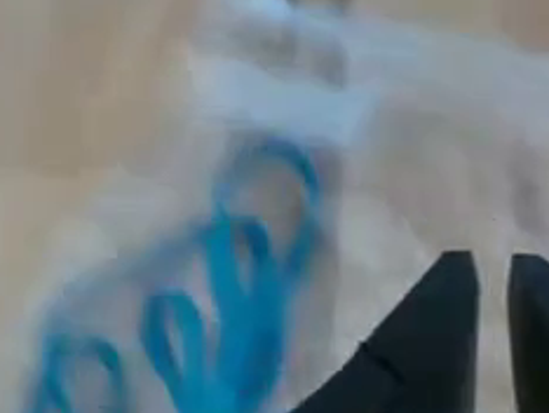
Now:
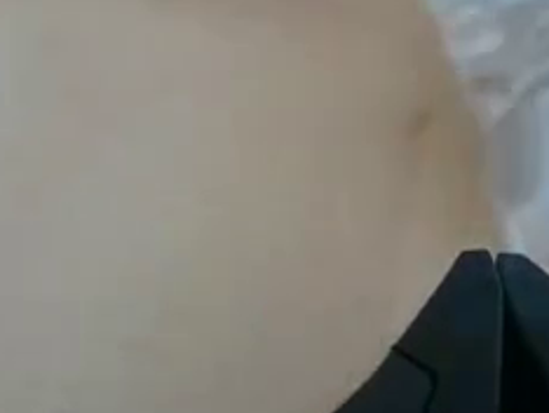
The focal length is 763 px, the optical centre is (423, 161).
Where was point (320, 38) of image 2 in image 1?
[77, 169]
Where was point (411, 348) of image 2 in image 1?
on the gripper
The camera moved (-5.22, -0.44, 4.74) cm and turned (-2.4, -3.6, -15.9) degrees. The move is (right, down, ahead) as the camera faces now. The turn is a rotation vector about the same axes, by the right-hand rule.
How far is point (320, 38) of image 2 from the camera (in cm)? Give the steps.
Match in image 1: (77, 169)
Lens distortion: small
Without the rotation = (77, 169) rotated by (2.4, 3.6, 15.9) degrees = (147, 51)
Shift in x = 147 - 320 = -173 px
Pixels from centre = 147 - 423 = -276 px
Depth = (focal length × move right - pixels from centre × move ahead) / shift = (763 × (-5.22) - (-276) × 4.74) / (-173) = (-3982.86 - (-1308.24)) / (-173) = -2674.62 / (-173) = 15.5 cm
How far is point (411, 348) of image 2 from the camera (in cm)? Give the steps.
Match in image 1: it moves with the camera, so can't triangulate
Estimated depth ≈ 7.4 cm
